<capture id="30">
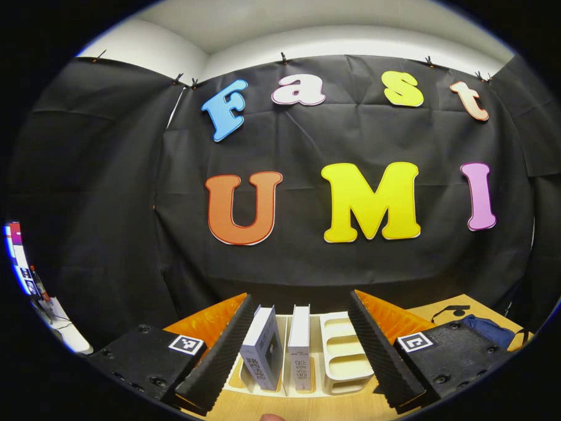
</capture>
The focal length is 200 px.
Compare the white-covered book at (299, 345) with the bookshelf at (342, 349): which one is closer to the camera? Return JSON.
{"result": "white-covered book"}
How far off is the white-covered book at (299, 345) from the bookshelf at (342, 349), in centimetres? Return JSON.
{"result_cm": 13.5}
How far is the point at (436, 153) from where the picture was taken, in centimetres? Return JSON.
{"result_cm": 50.4}
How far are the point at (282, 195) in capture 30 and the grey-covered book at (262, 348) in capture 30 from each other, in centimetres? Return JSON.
{"result_cm": 51.1}
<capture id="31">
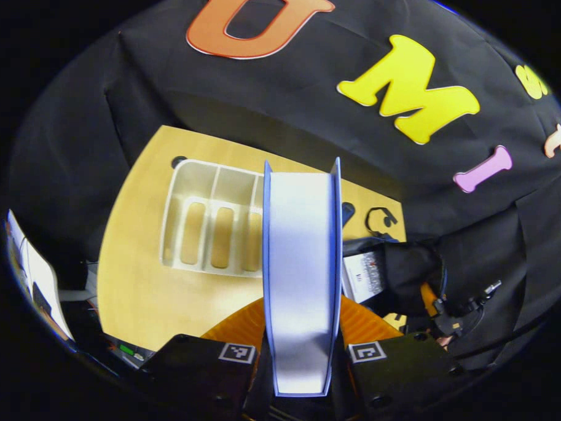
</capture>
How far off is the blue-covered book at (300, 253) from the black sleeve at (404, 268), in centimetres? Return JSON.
{"result_cm": 54.1}
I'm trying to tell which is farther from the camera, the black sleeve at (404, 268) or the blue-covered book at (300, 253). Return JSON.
{"result": "black sleeve"}
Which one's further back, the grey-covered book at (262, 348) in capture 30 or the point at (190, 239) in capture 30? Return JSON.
{"result": "point at (190, 239) in capture 30"}
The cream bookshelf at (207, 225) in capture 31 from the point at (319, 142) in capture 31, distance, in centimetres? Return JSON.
{"result_cm": 43.0}
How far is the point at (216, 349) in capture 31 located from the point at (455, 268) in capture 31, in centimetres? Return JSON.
{"result_cm": 136.2}
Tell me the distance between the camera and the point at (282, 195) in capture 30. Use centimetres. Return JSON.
{"result_cm": 64.4}
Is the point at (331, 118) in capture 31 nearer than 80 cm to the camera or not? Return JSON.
{"result": true}
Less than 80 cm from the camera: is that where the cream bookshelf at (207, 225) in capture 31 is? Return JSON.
{"result": true}
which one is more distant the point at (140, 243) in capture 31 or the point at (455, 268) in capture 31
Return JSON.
{"result": "point at (455, 268) in capture 31"}
